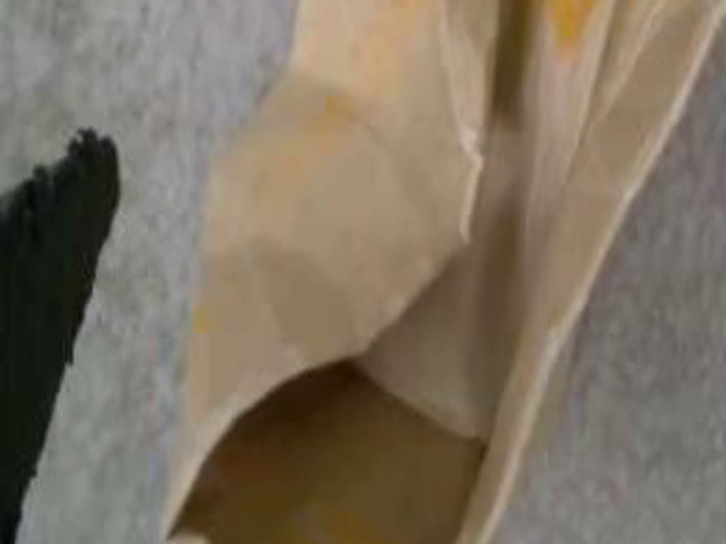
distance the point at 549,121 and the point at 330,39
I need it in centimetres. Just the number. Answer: 5.0
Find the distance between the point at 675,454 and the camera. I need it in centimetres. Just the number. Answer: 19.5
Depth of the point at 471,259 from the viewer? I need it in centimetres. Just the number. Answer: 19.8
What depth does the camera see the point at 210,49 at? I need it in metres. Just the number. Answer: 0.237
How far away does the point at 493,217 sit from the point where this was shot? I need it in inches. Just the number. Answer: 7.7
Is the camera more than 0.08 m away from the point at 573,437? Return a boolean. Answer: True
